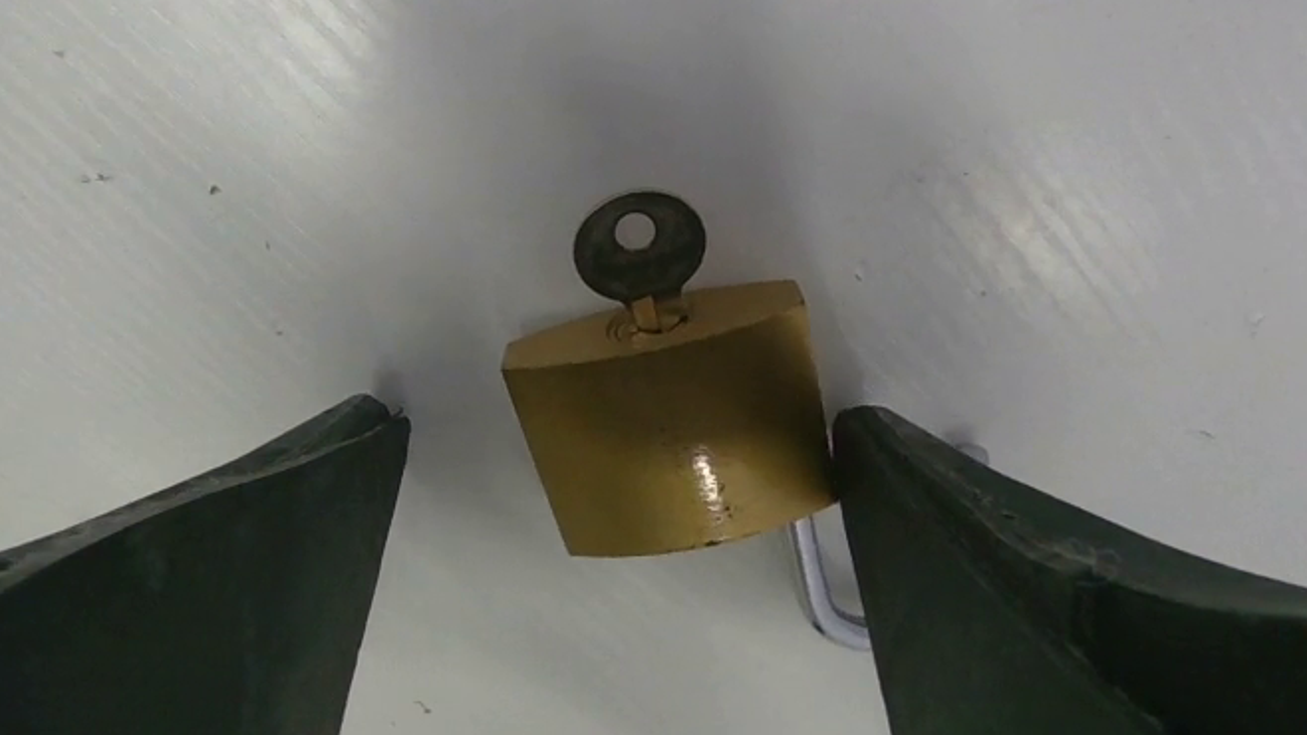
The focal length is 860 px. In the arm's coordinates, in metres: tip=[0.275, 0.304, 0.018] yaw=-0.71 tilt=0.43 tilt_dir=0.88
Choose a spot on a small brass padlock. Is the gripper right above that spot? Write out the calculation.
Small brass padlock: at (668, 396)
Spot straight below the gripper: (614, 406)
Error right in the picture ≈ 0.008 m
Error up in the picture ≈ 0.014 m
Picture right, in the arm's axes = (cos(yaw), sin(yaw)) = (cos(-0.71), sin(-0.71)) = (0.758, -0.652)
Picture up, in the arm's axes = (-sin(yaw), cos(yaw)) = (0.652, 0.758)
Move = error right × picture right + error up × picture up = 0.008 × (0.758, -0.652) + 0.014 × (0.652, 0.758) = (0.015, 0.005) m
Target = tip + move = (0.275, 0.304) + (0.015, 0.005) = (0.290, 0.309) m
Length of the move = √(0.015² + 0.005²) = 0.016 m
Lined up (within 0.02 m)? 0.016 < 0.02, so yes
